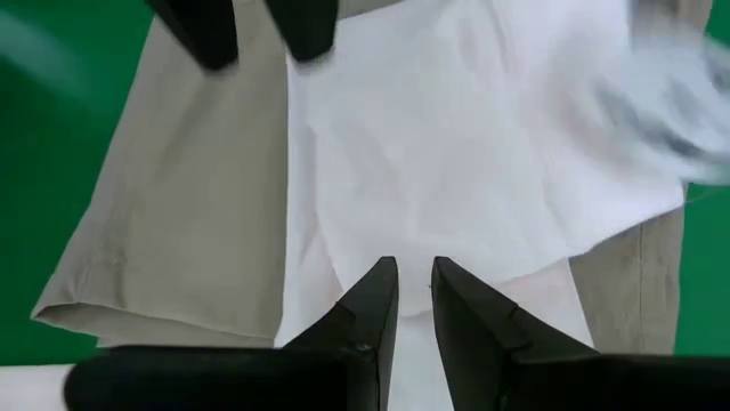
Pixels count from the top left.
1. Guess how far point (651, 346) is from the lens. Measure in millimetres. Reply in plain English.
The camera is separated from point (651, 346) by 138 millimetres.
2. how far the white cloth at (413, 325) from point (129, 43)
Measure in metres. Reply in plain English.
The Euclidean distance from the white cloth at (413, 325) to point (129, 43) measures 0.322 metres.
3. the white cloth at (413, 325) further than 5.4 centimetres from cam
Yes
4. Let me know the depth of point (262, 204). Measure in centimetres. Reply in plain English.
The range from the camera to point (262, 204) is 16.9 centimetres.
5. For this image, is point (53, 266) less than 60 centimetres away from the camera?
Yes
